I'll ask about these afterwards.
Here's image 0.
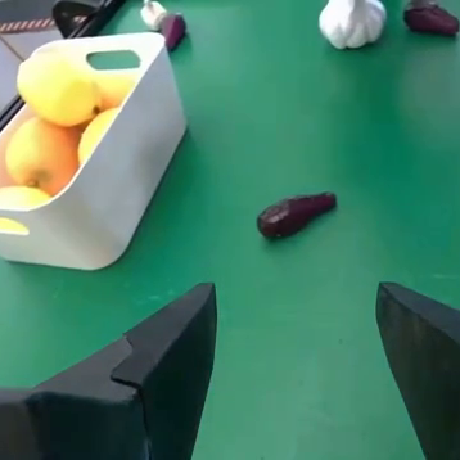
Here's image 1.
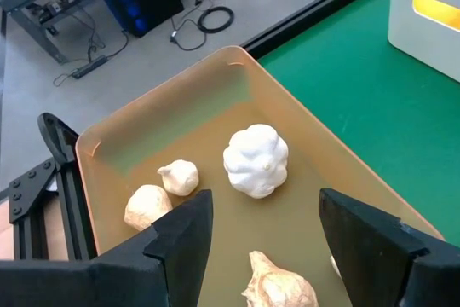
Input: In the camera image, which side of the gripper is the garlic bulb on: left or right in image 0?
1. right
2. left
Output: 1. right
